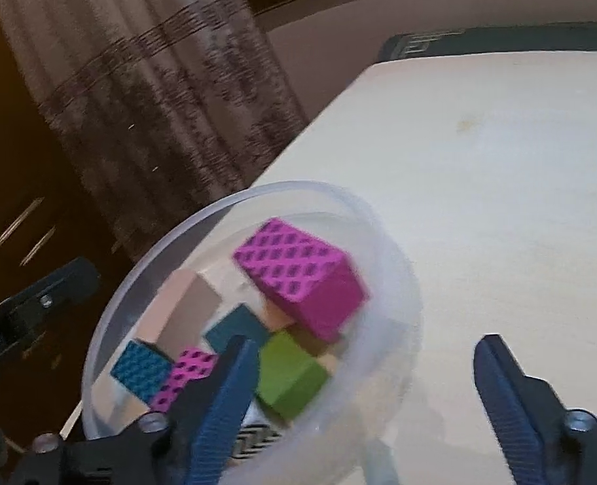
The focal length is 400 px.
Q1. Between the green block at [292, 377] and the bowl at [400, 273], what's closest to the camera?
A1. green block

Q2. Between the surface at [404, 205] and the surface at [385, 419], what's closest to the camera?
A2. surface at [385, 419]

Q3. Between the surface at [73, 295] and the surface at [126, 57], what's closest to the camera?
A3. surface at [73, 295]

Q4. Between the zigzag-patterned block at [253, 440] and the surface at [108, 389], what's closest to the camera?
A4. zigzag-patterned block at [253, 440]

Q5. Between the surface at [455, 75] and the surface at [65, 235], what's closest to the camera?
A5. surface at [455, 75]

